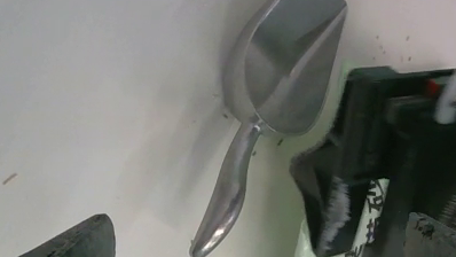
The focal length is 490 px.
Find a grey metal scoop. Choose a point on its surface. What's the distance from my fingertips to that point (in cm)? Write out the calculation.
Where the fingertips would meet: at (258, 227), depth ≈ 14.9 cm
Grey metal scoop: at (283, 54), depth ≈ 38.6 cm
Forward = object depth − fingertip depth = 38.6 − 14.9 = 23.7 cm
Right of the fingertips ≈ 1.7 cm
Down from the fingertips ≈ -10.7 cm
Total distance = √(forward² + right² + down²) = √(23.7² + 1.7² + (-10.7)²) = 26.1 cm
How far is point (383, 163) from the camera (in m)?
0.225
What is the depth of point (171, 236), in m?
0.326
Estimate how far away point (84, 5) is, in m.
0.282
